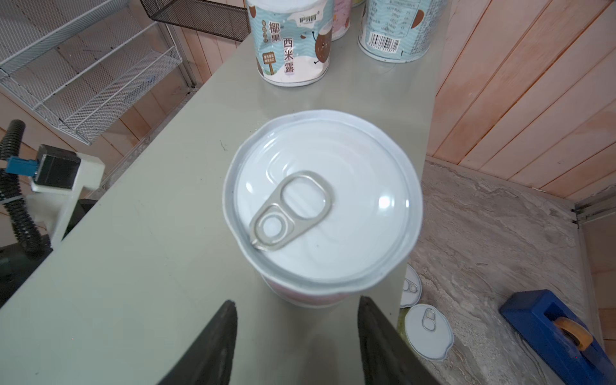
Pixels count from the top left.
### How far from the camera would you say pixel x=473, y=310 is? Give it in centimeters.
41.6

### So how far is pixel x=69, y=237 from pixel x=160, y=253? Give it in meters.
0.067

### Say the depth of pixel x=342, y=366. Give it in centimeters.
10.6

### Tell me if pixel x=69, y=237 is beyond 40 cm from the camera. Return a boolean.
false

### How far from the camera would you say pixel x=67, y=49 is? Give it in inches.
19.1

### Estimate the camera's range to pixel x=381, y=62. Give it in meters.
0.219

